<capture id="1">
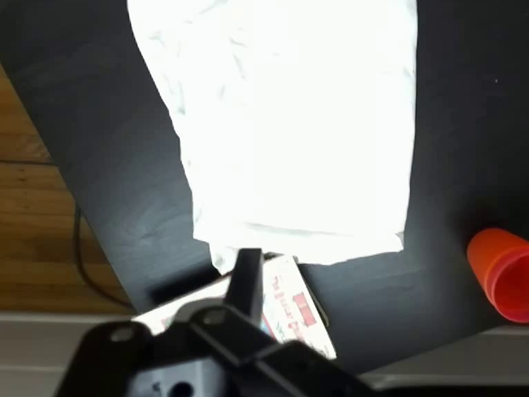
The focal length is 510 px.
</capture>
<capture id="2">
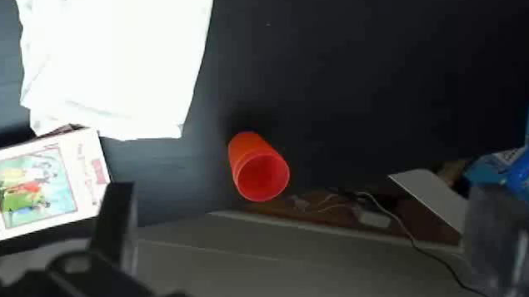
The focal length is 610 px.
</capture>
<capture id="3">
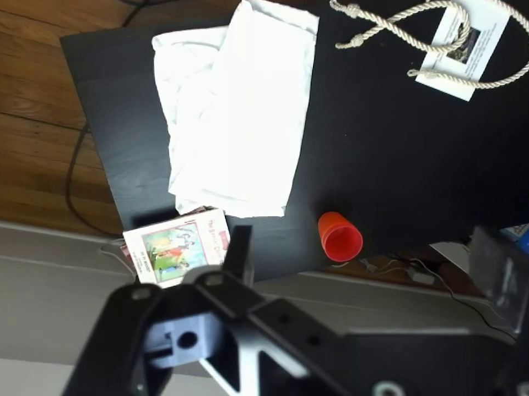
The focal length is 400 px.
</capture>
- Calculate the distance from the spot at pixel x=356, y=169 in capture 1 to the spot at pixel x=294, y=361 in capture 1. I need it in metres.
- ~0.456 metres
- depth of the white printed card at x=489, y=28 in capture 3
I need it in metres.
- ~0.755 metres
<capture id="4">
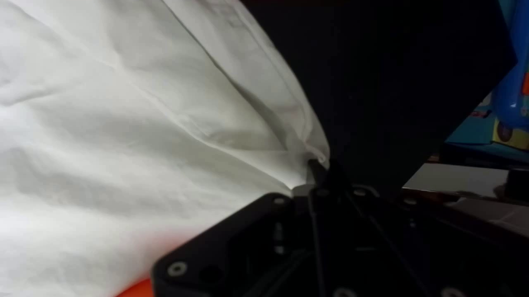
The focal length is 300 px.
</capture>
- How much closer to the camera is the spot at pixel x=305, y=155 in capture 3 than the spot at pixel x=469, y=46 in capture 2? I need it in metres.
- 0.174 metres
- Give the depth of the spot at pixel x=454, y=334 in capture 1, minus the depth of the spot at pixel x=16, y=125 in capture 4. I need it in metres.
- 0.452 metres
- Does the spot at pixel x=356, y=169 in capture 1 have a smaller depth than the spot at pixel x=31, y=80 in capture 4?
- no
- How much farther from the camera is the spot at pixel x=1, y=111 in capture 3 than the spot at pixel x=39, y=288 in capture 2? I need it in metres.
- 1.083 metres
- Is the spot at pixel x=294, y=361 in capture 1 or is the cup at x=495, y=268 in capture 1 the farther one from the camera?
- the cup at x=495, y=268 in capture 1
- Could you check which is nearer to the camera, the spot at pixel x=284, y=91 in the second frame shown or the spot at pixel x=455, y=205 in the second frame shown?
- the spot at pixel x=284, y=91 in the second frame shown
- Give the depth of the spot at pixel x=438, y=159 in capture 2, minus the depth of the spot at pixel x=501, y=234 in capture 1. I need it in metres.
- 0.519 metres
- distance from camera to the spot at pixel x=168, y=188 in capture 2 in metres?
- ~0.960 metres
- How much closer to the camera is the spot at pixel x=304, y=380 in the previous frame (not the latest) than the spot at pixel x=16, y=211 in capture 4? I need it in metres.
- 0.094 metres
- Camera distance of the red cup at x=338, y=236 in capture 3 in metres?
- ~0.849 metres
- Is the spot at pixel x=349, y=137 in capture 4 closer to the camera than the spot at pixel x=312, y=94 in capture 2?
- yes
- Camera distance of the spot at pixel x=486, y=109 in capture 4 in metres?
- ~0.498 metres
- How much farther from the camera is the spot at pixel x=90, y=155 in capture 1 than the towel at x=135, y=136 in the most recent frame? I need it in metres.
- 0.373 metres
